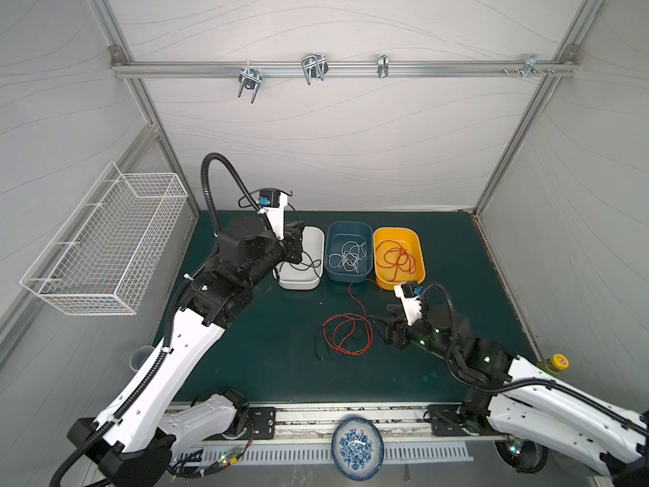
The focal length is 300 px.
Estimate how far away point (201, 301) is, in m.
0.447
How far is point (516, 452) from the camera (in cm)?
73.5
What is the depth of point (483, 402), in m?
0.662
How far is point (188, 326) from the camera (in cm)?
42.7
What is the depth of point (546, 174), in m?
0.900
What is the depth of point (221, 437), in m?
0.725
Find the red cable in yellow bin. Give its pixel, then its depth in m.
(389, 253), 1.100 m
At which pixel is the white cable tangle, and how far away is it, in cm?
(351, 251), 106.7 cm
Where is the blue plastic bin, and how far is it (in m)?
(348, 252), 1.062 m
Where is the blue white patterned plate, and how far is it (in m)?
(358, 449), 0.709 m
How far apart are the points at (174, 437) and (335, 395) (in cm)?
43.8
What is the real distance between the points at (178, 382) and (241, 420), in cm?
31.8
